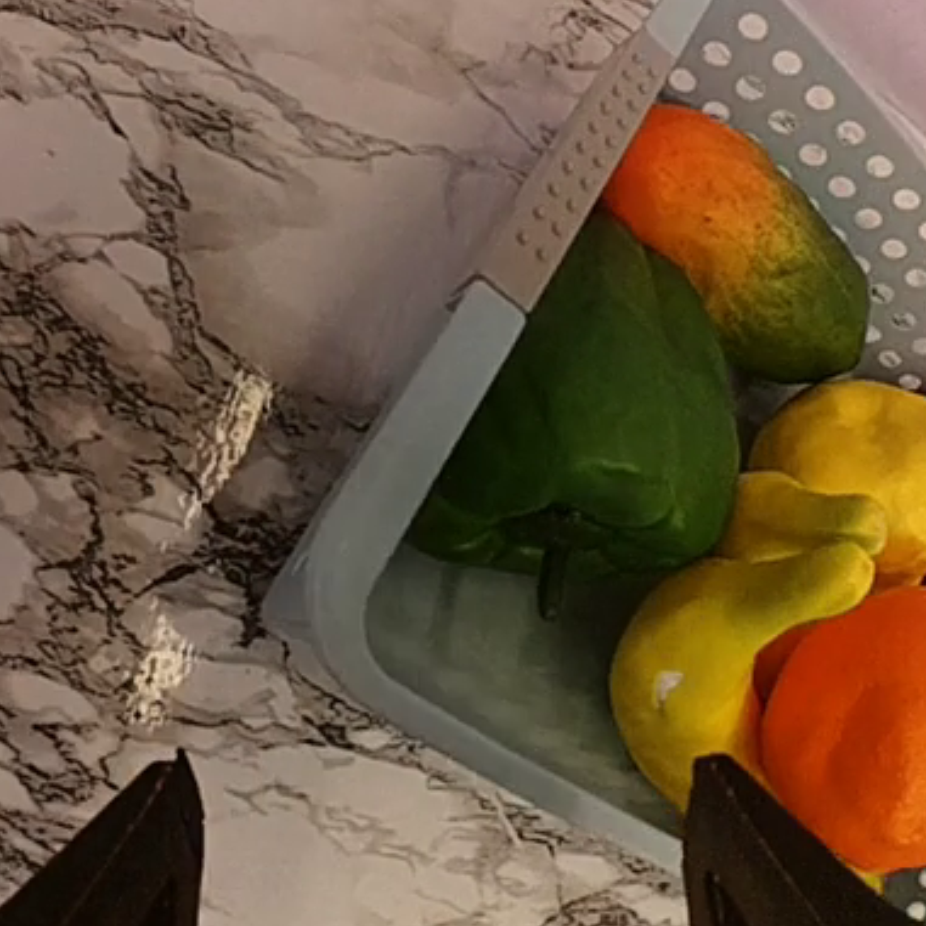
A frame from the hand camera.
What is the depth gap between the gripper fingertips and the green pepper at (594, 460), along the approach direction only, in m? ~0.070 metres
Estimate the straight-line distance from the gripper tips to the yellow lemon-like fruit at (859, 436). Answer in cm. ~17.2 centimetres
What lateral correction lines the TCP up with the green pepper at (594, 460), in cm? right by 2.9 centimetres
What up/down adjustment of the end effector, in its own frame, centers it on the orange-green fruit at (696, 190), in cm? up by 4.7 centimetres
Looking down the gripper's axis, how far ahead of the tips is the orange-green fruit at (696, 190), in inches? ~5.7 inches
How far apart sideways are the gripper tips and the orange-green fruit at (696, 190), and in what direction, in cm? right by 6.8 centimetres
